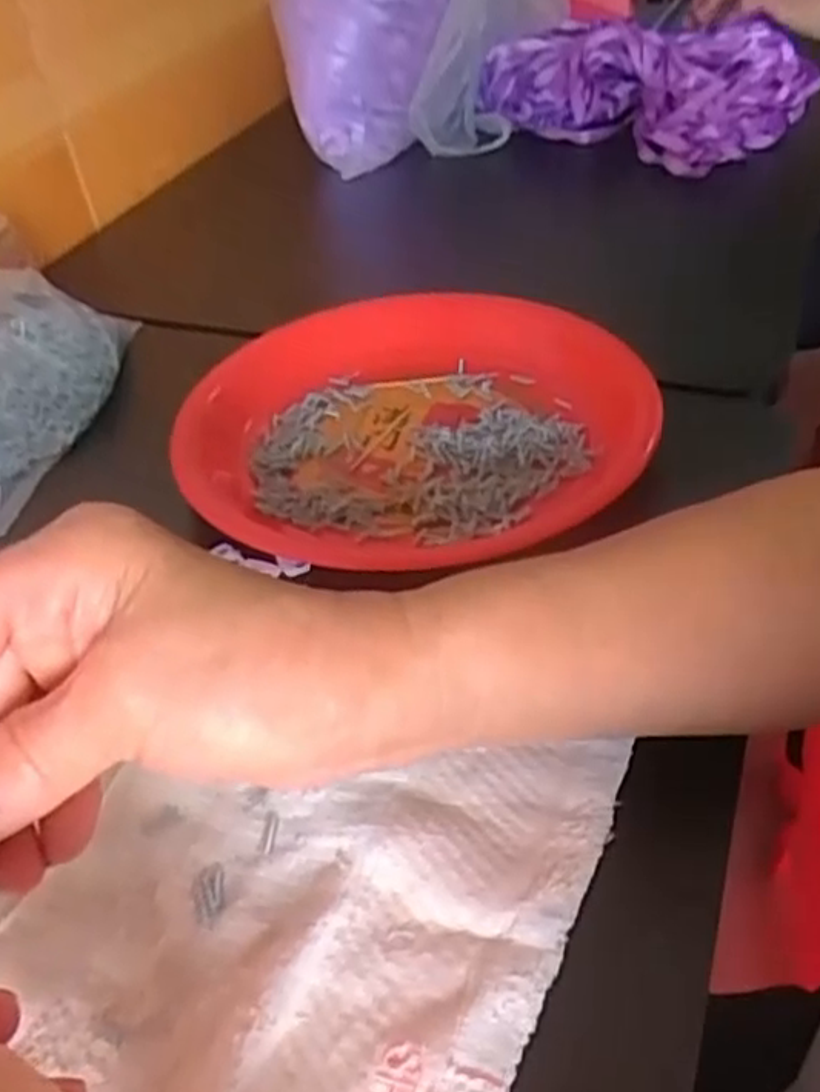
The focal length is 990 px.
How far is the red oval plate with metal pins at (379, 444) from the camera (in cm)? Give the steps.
Edges: (170, 431), (660, 431)
Real span ≈ 24.0 cm
Span in pixels = 660 − 170 = 490 px
Depth = focal length × real span ÷ span in pixels = 990 × 24.0 ÷ 490 = 48.5 cm
